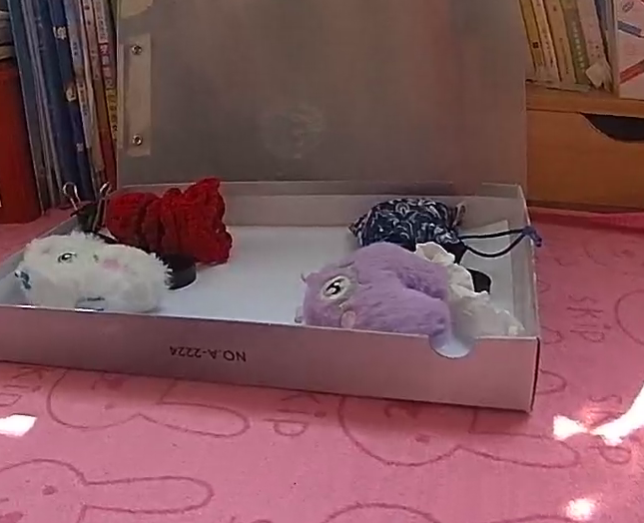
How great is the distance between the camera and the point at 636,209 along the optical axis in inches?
20.86

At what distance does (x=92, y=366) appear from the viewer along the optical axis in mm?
352

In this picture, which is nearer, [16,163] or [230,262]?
[230,262]

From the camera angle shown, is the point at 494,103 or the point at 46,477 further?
the point at 494,103

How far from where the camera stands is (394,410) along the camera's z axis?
31.5 centimetres

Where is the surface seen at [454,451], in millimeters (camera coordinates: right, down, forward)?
(55, 74, 287)

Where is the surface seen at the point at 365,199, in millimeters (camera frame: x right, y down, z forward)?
(31, -44, 521)

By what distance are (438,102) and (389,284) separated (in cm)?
22.2

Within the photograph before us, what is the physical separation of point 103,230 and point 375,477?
318 mm

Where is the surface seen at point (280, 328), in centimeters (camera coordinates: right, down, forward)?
(-1.8, 2.9, 31.8)

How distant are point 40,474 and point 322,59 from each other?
0.372 m

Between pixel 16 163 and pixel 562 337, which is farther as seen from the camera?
pixel 16 163

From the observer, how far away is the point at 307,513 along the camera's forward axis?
0.830 feet

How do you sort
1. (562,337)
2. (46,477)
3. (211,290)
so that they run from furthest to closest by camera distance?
(211,290)
(562,337)
(46,477)

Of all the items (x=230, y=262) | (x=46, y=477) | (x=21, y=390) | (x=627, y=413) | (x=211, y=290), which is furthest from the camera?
(x=230, y=262)

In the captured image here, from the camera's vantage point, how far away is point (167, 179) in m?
0.569

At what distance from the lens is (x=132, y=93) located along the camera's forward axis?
569 millimetres

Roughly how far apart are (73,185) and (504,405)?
1.477 feet

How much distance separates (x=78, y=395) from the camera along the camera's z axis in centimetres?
33.2

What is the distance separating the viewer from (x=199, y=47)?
0.558m

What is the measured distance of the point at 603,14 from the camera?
553 millimetres

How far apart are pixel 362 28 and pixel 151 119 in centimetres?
17.9

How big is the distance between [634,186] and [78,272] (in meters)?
0.401
